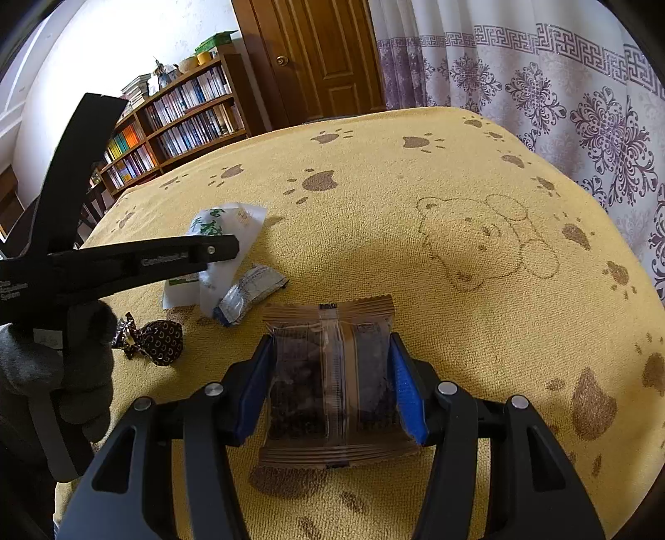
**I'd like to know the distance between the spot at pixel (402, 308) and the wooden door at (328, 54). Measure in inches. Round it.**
Close to 65 in.

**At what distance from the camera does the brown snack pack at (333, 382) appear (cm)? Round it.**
Around 10 cm.

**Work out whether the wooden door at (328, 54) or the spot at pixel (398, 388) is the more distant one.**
It's the wooden door at (328, 54).

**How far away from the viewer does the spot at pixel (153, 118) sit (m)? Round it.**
Somewhere near 1.25 m.

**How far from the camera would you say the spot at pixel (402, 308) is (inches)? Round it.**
The depth is 5 in.

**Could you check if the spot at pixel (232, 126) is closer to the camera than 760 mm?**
no

